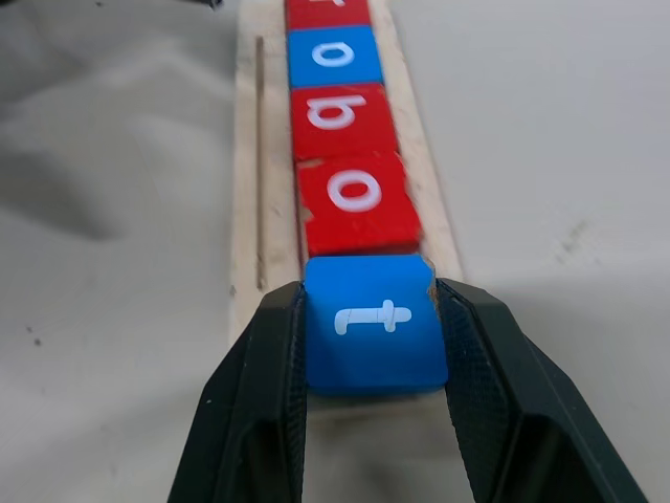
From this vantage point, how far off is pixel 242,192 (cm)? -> 13.0
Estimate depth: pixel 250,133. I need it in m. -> 0.140
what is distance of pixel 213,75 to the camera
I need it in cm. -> 15.6
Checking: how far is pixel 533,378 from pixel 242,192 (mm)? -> 97
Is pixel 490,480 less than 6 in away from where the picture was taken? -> yes
